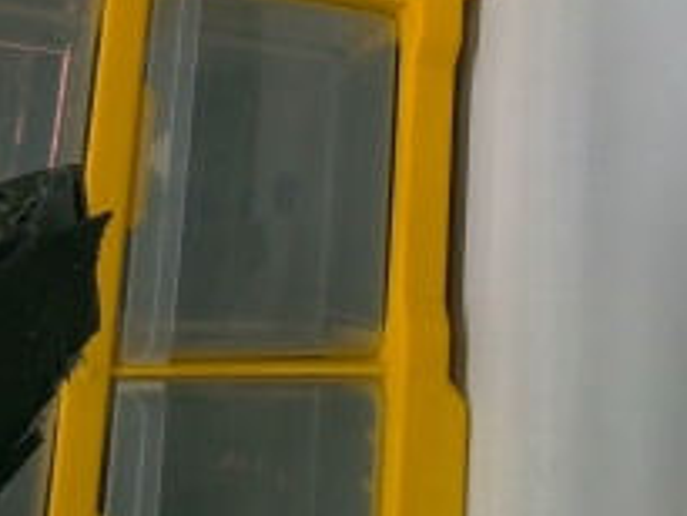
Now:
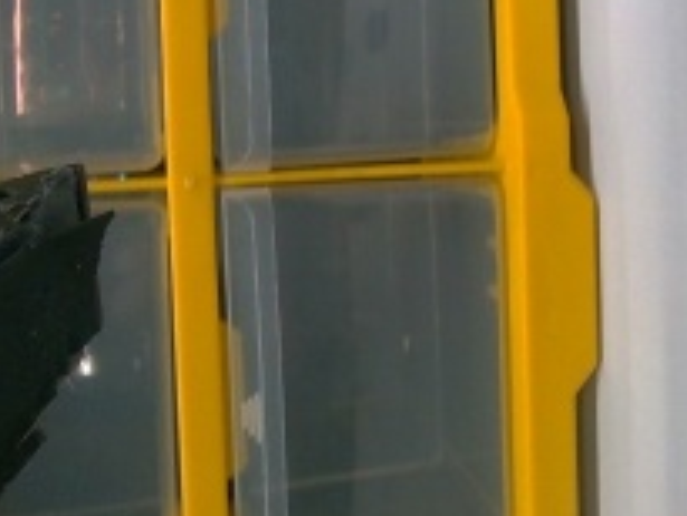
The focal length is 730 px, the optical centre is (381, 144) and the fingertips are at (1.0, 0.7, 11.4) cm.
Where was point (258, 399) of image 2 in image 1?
out of view
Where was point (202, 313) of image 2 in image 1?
[80, 506]
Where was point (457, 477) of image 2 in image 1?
out of view
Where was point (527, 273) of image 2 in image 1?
[401, 475]
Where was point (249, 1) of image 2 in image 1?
[168, 203]
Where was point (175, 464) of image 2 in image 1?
out of view
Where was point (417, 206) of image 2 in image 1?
[303, 403]
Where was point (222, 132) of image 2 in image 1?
[126, 323]
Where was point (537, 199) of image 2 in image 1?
[416, 404]
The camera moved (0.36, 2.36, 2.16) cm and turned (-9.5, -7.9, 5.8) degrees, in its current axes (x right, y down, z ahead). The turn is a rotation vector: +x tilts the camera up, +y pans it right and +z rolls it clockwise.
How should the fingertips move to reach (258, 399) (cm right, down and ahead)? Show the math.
Same point in image 1: out of view, so can't triangulate
Depth ≈ 19.1 cm
Right of the camera = (x - centre x) * depth / focal length = (258 - 381) * 19.1 / 730 = -3.2 cm
Down from the camera = (y - centre y) * depth / focal length = (399 - 144) * 19.1 / 730 = 6.7 cm
Offset = (right, down, depth) - fingertips = (-3.2, 6.7, 19.1) - (1.0, 0.7, 11.4) = (-4.2, 6.0, 7.7) cm
Is that point where the fingertips would close? no
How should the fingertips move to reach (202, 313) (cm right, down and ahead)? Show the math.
Same point in image 1: (80, 506)
Lens distortion: small
Corrected for the turn = (80, 506) rotated by (9.5, 7.9, -5.8) degrees = (235, 375)
Shift in y = 375 - 313 = 62 px
Pixels from centre = 375 - 144 = 231 px
Depth = (focal length * move down - pixels from centre * move ahead) / shift = (730 * 2.36 - 231 * 2.16) / 62 = (1722.8 - 498.96) / 62 = 1223.84 / 62 = 19.7 cm
Right of the camera = (x - centre x) * depth / focal length = (202 - 381) * 19.7 / 730 = -4.8 cm
Down from the camera = (y - centre y) * depth / focal length = (313 - 144) * 19.7 / 730 = 4.6 cm
Offset = (right, down, depth) - fingertips = (-4.8, 4.6, 19.7) - (1.0, 0.7, 11.4) = (-5.8, 3.9, 8.3) cm
Is that point where the fingertips would close? no
